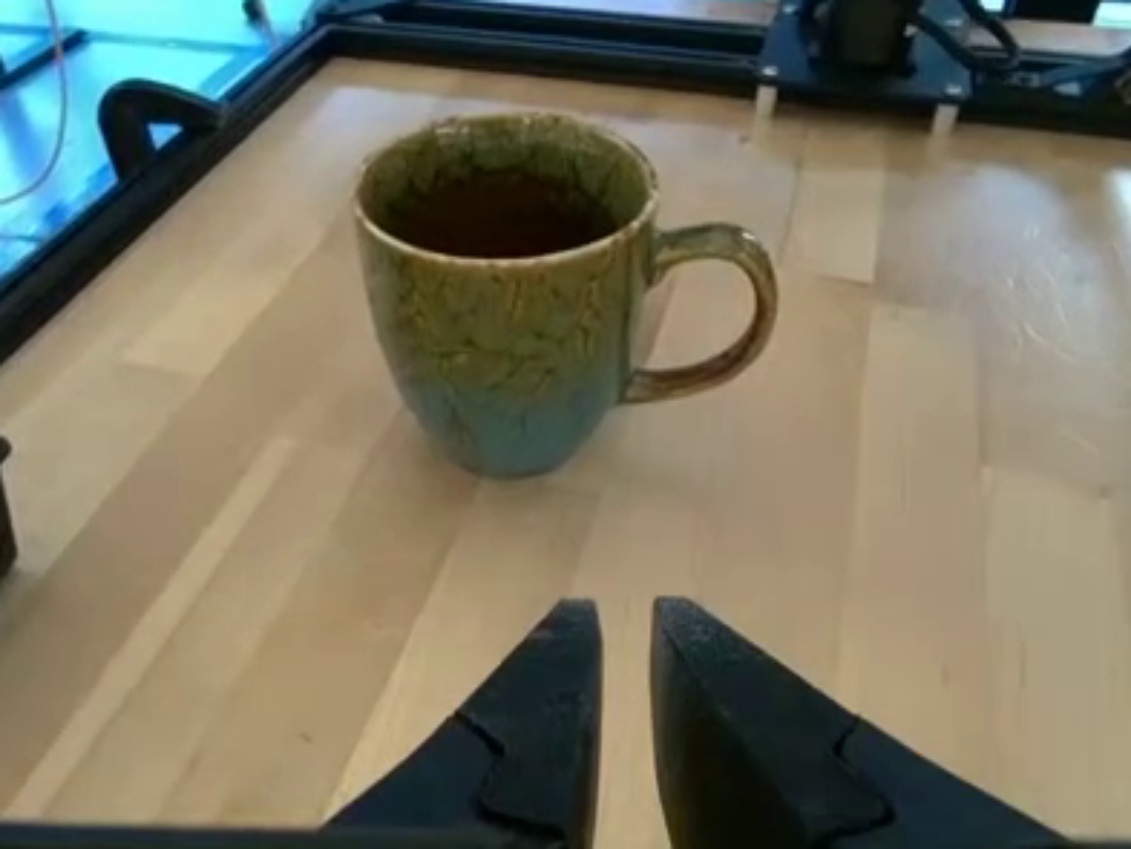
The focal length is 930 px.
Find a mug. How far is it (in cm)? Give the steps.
Location: (490, 191)
Opposite edges: (481, 117), (622, 400)
Size in pixels = √((622 - 481)² + (400 - 117)²) = 316 px
True size ≈ 11.7 cm
Distance from the camera = focal length × true size / size in pixels = 930 × 11.7 / 316 = 34.4 cm
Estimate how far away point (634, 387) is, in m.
0.356
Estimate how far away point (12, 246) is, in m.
2.110
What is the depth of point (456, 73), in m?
0.638
